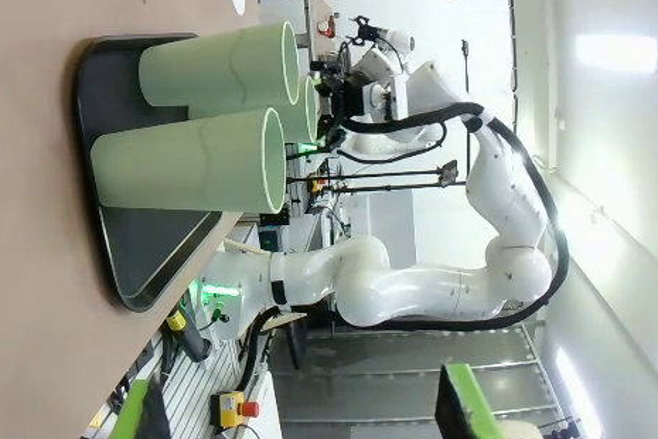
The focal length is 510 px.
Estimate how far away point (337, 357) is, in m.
4.71
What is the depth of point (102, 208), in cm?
42.9
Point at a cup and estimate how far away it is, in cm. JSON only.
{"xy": [220, 162], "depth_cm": 37.8}
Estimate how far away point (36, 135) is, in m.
0.34
